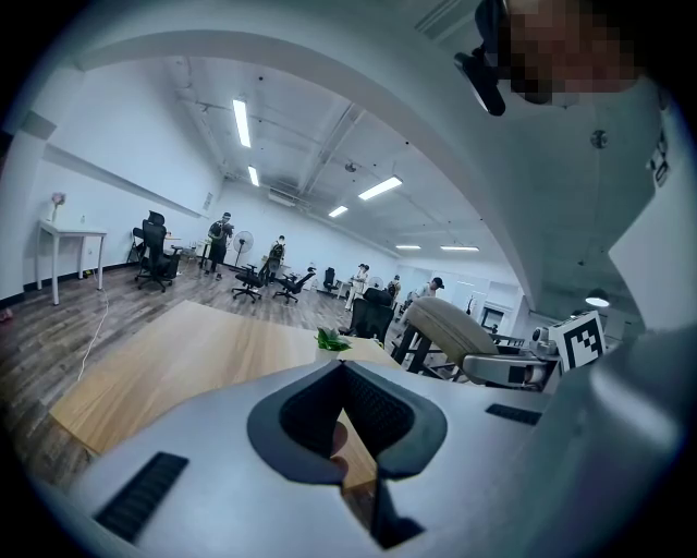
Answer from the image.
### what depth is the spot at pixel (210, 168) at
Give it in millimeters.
About 3180 mm.

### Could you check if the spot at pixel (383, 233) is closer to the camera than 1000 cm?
Yes.

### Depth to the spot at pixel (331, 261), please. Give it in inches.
About 243.2 in.

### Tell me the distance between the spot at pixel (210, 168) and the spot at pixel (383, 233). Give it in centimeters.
About 613.9 cm.

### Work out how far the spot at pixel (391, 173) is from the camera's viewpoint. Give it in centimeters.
About 329.4 cm.

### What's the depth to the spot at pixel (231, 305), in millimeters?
About 2461 mm.

